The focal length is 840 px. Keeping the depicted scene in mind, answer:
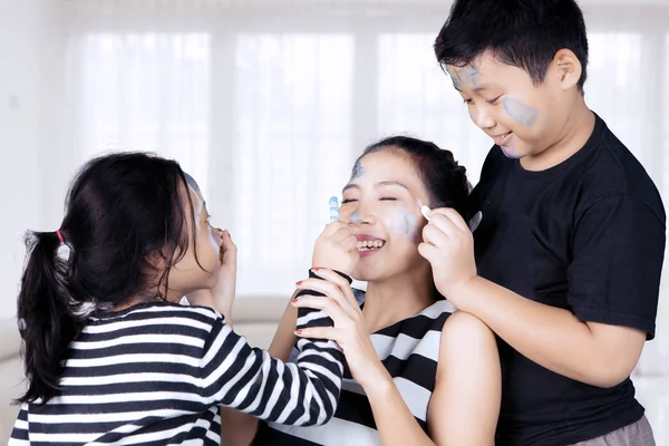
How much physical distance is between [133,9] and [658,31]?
376 cm

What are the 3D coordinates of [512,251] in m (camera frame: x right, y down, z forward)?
(0.29, 0.05, 1.38)

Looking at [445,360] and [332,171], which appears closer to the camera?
[445,360]

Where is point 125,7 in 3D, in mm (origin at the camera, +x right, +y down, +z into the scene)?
(-1493, -1540, 5984)

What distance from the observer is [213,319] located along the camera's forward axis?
1.18 meters

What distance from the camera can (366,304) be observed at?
148cm

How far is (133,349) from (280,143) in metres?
4.92

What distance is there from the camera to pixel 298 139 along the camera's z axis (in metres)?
6.05

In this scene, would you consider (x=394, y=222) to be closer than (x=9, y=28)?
Yes

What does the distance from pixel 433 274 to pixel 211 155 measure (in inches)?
190

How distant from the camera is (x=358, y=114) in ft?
19.9

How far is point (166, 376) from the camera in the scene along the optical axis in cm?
115

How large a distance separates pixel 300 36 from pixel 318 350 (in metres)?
5.02

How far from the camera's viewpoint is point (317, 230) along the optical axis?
19.9ft

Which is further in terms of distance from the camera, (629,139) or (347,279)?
(629,139)

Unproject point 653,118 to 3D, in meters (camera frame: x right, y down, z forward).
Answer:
(2.30, -0.75, 6.03)

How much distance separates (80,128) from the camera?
20.0 ft

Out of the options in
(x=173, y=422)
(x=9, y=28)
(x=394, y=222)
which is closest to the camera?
(x=173, y=422)

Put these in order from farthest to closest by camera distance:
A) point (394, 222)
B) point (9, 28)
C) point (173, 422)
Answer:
point (9, 28), point (394, 222), point (173, 422)

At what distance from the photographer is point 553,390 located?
1.33 metres

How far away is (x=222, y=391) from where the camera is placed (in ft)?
3.79

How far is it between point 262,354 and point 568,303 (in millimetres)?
483

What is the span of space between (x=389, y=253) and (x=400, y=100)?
4.70m
